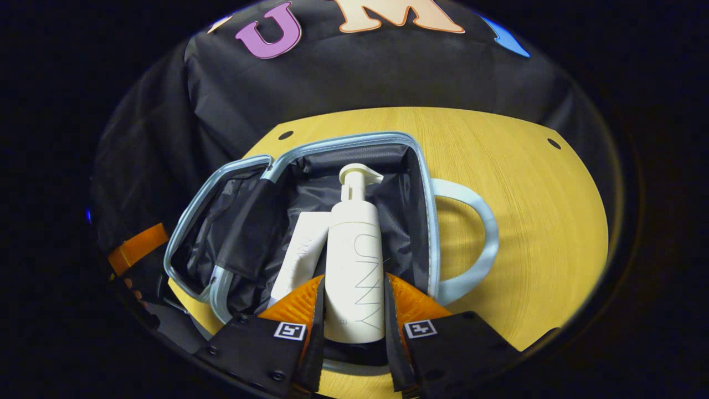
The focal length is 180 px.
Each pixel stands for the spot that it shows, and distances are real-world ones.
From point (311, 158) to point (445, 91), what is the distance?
1.643ft

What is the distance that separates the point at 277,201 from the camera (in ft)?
0.916

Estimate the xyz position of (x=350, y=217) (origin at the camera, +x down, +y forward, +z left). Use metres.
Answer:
(0.012, 0.145, 0.004)

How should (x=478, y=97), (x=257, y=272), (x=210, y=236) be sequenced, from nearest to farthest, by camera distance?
(x=257, y=272)
(x=210, y=236)
(x=478, y=97)

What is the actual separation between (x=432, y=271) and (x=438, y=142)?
1.096ft

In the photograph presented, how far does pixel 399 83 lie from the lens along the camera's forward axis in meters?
0.429

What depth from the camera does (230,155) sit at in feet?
2.335

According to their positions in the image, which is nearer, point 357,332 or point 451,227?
point 357,332

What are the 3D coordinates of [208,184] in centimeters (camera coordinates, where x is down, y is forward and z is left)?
(-5.2, 31.4, 34.9)

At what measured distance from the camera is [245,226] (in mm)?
213

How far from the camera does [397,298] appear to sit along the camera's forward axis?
0.330ft

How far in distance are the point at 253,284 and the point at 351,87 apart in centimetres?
64.4

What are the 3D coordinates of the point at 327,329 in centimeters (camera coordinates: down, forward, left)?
(9.9, 9.4, 1.9)

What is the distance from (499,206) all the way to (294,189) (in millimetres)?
367

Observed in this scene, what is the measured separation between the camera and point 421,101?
466 millimetres

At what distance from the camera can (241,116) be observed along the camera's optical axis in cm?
60.6

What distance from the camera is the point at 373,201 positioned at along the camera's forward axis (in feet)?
0.863

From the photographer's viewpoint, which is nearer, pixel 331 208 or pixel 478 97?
pixel 331 208

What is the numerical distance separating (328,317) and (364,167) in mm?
170

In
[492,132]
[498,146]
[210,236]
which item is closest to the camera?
[210,236]

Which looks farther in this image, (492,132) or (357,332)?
(492,132)

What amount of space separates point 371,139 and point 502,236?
26.4 centimetres

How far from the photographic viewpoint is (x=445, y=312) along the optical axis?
75 millimetres
